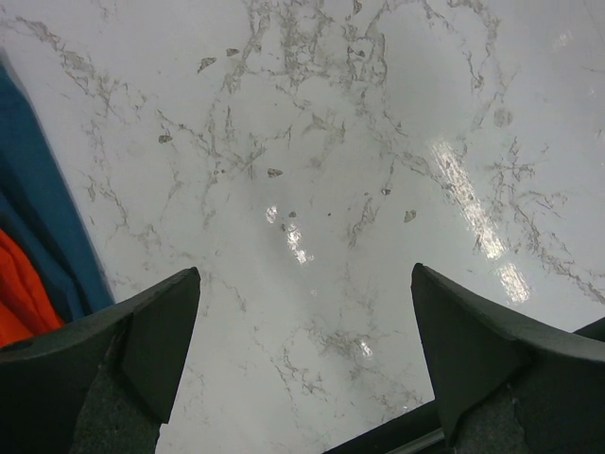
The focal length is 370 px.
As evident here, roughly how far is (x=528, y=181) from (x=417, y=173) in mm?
79

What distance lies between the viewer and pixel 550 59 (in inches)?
9.82

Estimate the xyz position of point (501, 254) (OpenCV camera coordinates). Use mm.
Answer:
(143, 20, 271)

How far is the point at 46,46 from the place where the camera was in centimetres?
26.9

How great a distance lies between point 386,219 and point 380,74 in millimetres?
103

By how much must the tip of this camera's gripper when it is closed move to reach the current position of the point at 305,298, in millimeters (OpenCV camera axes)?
(0, 35, 136)

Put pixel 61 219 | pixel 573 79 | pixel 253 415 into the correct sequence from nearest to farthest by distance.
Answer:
pixel 573 79
pixel 61 219
pixel 253 415

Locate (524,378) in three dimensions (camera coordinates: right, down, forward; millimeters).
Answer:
(42, 29, 72)

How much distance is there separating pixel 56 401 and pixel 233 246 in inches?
8.62

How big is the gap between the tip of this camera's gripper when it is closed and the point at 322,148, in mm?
141

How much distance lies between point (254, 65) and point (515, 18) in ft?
0.591

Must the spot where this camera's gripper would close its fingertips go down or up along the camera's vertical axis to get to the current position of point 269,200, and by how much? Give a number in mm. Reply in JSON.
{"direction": "up", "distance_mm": 39}

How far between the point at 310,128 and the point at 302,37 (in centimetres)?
6.2

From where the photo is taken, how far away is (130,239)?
0.287 meters

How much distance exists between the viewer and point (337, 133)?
0.872 ft

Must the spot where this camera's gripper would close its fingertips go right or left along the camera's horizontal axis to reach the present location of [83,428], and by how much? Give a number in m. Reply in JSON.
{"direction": "left", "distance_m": 0.043}

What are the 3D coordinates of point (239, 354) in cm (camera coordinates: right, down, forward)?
(-5.5, 10.1, 29.6)

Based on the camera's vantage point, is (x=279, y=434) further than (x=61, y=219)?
Yes

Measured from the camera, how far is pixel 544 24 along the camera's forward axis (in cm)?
24.7

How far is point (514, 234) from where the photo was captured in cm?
26.9

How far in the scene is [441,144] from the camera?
262mm

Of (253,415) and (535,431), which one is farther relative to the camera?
(253,415)

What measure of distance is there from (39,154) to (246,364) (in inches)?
8.89

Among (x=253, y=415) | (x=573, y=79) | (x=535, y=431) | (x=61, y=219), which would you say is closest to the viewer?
(x=535, y=431)

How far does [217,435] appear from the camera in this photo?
0.308 metres

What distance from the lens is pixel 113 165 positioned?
279 mm

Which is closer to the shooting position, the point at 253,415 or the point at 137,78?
the point at 137,78
